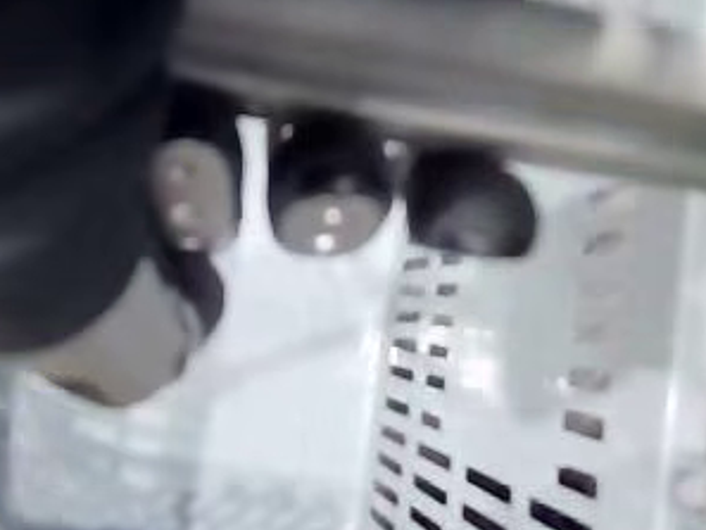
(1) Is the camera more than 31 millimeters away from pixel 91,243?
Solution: yes
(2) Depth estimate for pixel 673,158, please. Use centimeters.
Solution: roughly 7.9 centimeters
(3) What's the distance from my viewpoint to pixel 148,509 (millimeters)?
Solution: roughly 321 millimeters
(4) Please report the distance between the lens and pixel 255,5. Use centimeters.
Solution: roughly 6.3 centimeters
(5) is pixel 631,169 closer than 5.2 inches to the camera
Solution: yes
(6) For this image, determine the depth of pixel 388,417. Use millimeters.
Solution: roughly 333 millimeters
